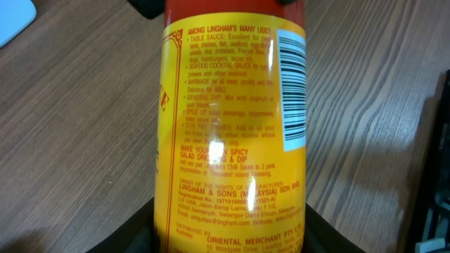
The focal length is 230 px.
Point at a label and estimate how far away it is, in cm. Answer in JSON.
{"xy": [232, 158], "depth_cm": 5.5}
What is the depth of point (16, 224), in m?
0.240
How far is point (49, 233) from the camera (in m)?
0.241
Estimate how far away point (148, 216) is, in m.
0.074
